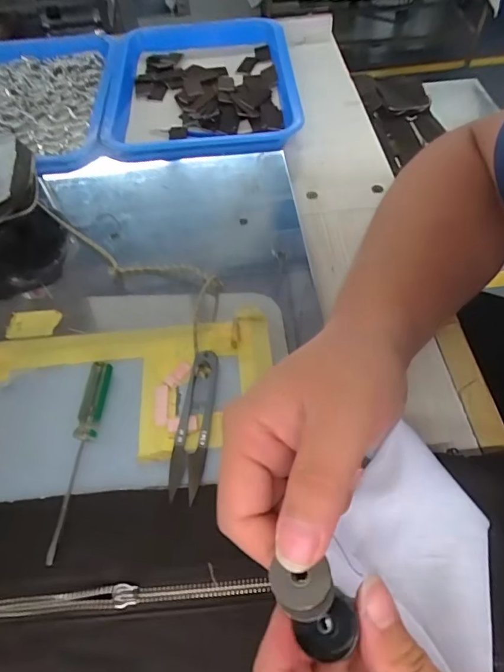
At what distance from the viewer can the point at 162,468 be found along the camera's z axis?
10.97 inches

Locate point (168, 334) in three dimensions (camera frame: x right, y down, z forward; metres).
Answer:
(-0.065, -0.001, 0.336)

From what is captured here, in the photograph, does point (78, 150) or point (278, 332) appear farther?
point (78, 150)

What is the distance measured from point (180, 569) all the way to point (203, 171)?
1.143 ft

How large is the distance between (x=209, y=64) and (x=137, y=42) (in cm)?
10.2

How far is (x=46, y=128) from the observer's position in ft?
1.701

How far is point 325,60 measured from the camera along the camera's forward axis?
60.5cm

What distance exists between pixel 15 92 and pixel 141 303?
15.94 inches

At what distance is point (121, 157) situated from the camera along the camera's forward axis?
1.528ft

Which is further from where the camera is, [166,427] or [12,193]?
[12,193]

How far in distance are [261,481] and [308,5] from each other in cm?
222.7

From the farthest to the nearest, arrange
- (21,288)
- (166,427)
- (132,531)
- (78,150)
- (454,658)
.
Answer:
(78,150) → (21,288) → (166,427) → (132,531) → (454,658)

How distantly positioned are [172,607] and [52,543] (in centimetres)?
7.9

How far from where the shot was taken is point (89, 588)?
0.785 ft

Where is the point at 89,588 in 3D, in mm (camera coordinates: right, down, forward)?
(-91, 141, 239)

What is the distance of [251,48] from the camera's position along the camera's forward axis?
594mm

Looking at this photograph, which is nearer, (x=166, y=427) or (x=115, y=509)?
(x=115, y=509)

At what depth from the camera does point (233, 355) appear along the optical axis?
324mm

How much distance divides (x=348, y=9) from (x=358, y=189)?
1.792 m

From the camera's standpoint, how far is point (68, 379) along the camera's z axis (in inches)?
12.43

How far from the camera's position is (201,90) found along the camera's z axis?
53.2 centimetres

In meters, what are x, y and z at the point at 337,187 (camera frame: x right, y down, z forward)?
(0.090, -0.156, 0.452)

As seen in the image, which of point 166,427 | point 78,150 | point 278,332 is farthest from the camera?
point 78,150
